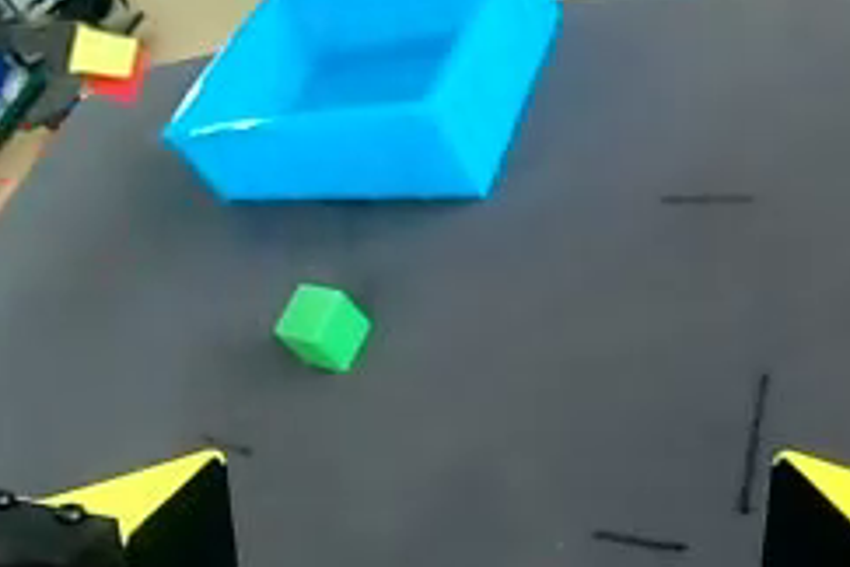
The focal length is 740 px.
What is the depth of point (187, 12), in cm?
284.3
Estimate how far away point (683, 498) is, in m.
0.258
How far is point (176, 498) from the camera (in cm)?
9.1
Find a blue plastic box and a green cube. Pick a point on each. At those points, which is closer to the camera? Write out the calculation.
Blue plastic box: pixel (379, 75), depth ≈ 53.0 cm
Green cube: pixel (327, 330), depth ≈ 35.0 cm
Comparison: 35.0 < 53.0
Answer: green cube
